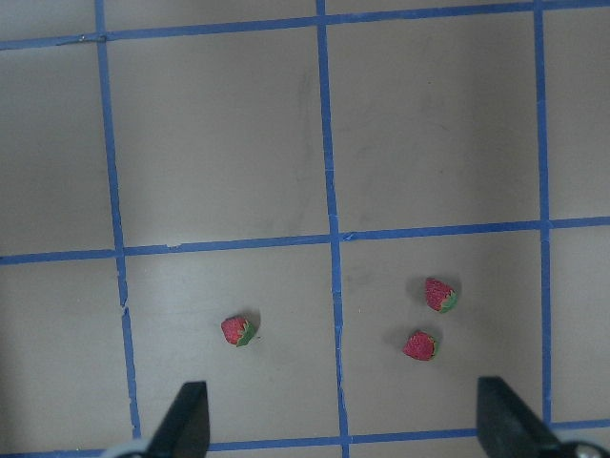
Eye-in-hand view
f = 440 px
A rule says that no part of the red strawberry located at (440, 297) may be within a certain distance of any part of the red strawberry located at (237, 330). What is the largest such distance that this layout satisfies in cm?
19.4 centimeters
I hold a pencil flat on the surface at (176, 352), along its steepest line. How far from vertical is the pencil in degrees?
90°
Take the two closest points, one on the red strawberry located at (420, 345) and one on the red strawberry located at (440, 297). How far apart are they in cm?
2.8 centimeters
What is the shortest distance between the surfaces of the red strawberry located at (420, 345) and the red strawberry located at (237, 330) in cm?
16.6 centimeters
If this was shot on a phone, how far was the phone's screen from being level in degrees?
5°
